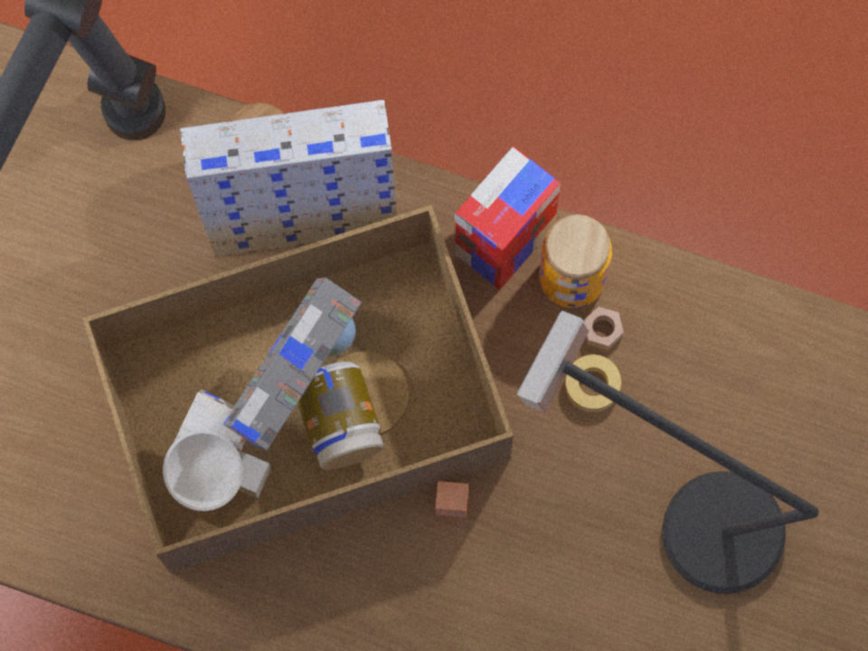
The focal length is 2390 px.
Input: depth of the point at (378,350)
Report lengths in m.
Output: 2.58 m.
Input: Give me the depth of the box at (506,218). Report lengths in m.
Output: 2.46 m.
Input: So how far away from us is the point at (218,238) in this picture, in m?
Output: 2.54 m.
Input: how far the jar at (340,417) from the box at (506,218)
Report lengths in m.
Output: 0.27 m.
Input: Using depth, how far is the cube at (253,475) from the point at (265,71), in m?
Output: 1.05 m.
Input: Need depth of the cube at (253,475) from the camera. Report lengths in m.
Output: 2.51 m.
